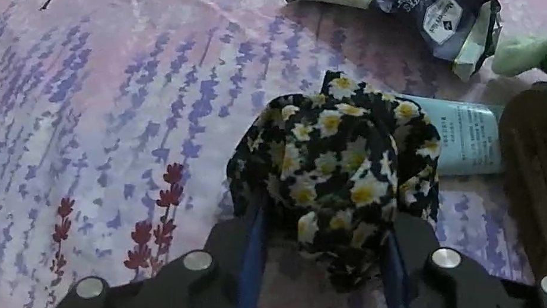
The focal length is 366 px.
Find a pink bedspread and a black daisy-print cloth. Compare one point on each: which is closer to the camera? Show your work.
Pink bedspread: pixel (87, 75), depth ≈ 16.6 cm
Black daisy-print cloth: pixel (336, 158), depth ≈ 9.4 cm
Comparison: 9.4 < 16.6
Closer: black daisy-print cloth
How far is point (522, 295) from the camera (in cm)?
6.7
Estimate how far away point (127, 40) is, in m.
0.183
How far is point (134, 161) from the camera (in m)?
0.137
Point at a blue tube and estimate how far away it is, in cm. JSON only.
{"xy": [467, 134], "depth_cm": 14.0}
